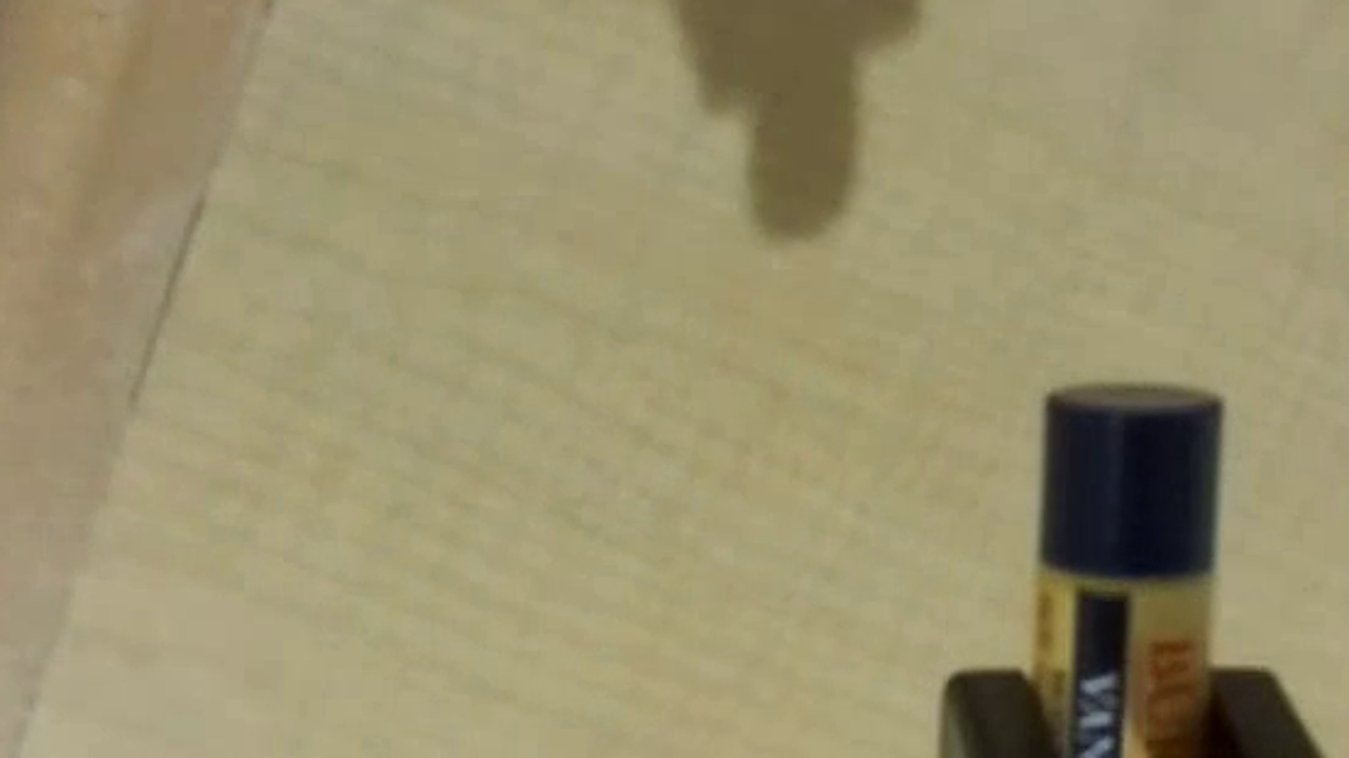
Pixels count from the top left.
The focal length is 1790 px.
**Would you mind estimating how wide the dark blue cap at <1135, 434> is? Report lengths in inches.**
0.6

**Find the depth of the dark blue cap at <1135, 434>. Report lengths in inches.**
6.0

